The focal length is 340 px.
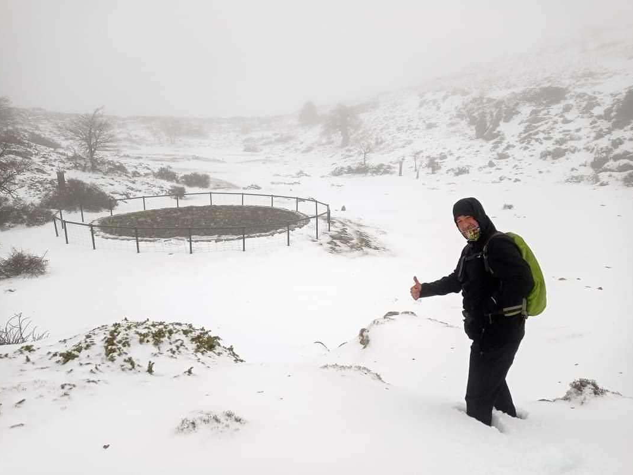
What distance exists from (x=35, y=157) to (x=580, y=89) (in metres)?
60.0

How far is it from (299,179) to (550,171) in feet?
75.1

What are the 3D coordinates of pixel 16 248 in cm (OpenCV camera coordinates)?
(-1075, 38, 1204)

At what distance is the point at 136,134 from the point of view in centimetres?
7456

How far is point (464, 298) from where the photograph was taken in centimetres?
300

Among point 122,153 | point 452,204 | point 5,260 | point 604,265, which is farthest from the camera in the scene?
point 122,153

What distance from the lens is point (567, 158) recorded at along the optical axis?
30.9m

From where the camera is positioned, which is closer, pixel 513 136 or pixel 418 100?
pixel 513 136

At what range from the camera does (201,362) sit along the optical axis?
4.10m

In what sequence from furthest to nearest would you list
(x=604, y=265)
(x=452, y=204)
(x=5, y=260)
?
(x=452, y=204), (x=604, y=265), (x=5, y=260)

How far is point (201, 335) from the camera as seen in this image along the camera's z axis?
4992 mm

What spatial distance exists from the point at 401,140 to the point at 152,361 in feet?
169

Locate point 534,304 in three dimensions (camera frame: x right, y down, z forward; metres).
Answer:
(1.71, 0.53, 2.66)

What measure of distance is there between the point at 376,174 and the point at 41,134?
46.7 metres

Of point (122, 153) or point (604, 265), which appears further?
point (122, 153)

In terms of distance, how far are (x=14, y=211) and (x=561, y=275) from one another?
2260cm

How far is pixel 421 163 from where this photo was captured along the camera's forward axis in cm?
4015

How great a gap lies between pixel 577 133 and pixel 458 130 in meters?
16.1

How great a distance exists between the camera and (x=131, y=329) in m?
4.63

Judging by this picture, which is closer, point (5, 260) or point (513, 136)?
point (5, 260)

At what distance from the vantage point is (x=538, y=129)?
37772 mm

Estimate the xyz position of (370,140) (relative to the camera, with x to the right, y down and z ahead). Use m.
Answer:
(8.81, -15.91, 55.60)

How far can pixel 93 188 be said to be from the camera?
2040 cm
